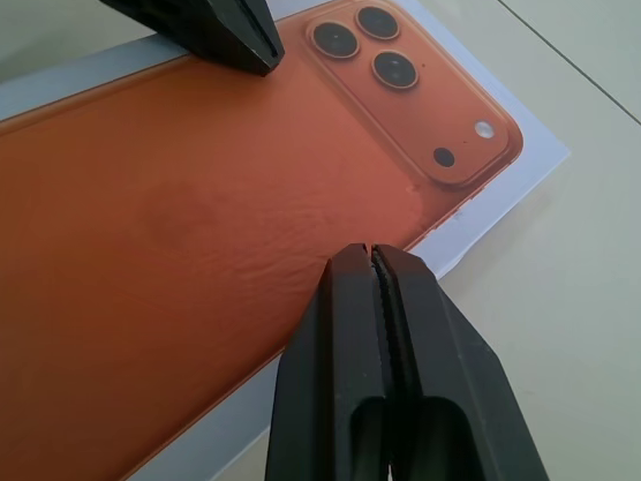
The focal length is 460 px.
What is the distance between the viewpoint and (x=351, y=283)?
76 millimetres

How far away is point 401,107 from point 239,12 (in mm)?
52

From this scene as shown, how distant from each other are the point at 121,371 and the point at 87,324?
0.039ft

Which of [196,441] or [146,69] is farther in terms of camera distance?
[146,69]

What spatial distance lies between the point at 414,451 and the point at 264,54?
4.13 inches

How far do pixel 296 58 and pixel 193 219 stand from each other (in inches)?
2.42

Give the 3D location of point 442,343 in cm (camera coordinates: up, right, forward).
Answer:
(-1.5, 1.7, 6.5)

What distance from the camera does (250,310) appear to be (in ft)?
0.312

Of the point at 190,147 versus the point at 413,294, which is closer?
the point at 413,294

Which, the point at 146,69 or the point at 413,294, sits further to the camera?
the point at 146,69

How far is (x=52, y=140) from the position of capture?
0.326 feet

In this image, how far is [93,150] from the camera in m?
0.101

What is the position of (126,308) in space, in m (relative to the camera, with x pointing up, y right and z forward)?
(-0.013, -0.038, 0.089)

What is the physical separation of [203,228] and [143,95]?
0.128 ft

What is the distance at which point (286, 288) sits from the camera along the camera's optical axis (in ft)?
0.330

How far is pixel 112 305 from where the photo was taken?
89mm

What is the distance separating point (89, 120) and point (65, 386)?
0.191ft

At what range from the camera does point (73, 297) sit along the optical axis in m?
0.088

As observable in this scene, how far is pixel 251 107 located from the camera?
0.120m

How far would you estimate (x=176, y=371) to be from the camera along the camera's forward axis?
0.085 meters

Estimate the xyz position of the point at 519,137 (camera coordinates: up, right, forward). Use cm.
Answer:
(3.2, 6.3, 14.1)
